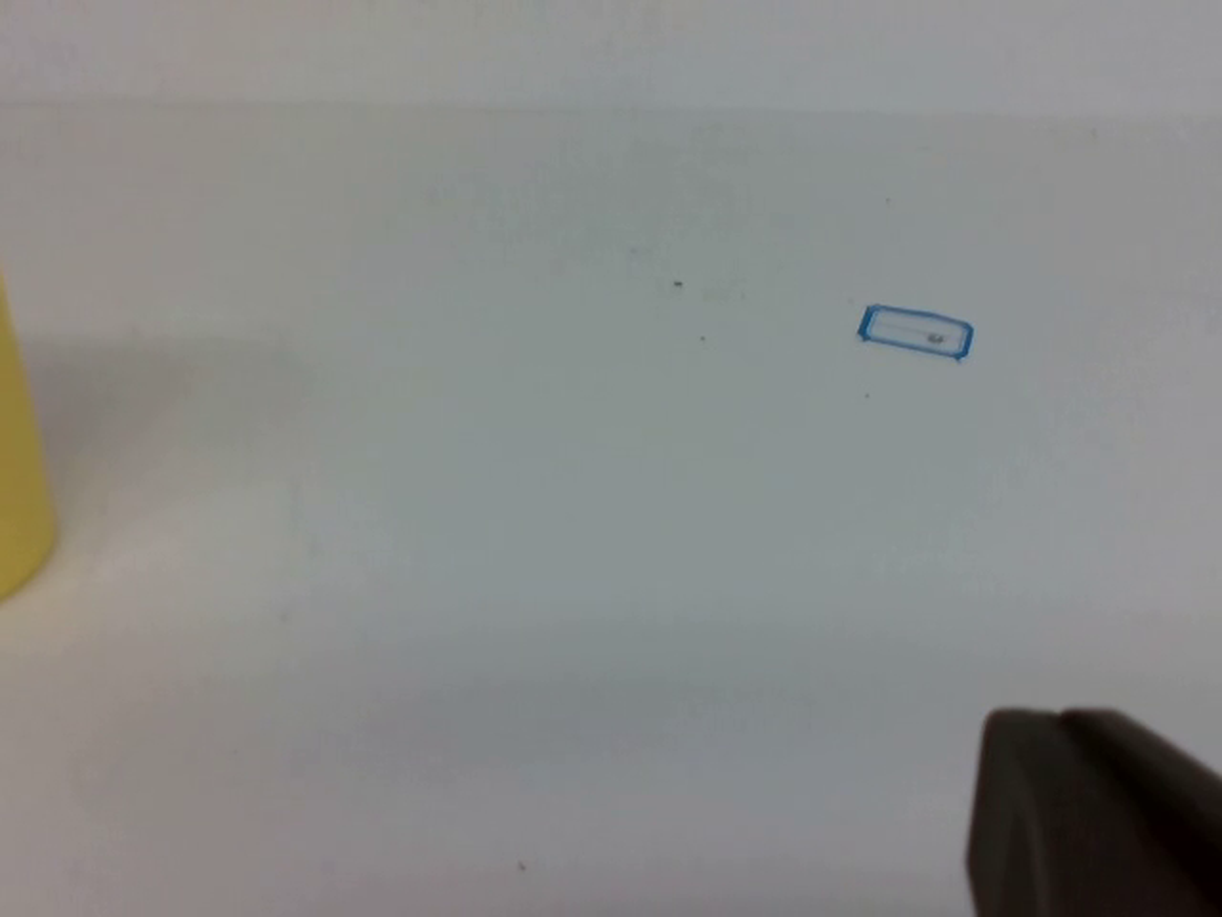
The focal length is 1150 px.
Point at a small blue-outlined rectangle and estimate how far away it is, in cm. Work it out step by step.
Location: (909, 329)
Endpoints: (862, 319), (971, 341)
Span in the image = sqrt((971 - 862)^2 + (341 - 319)^2) = 111 px
Real span: about 3.7 cm
Depth = focal length * real span / span in the image = 1150 * 3.7 / 111 = 38.3 cm
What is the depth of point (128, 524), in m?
0.321
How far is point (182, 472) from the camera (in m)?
0.336
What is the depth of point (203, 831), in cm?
25.6
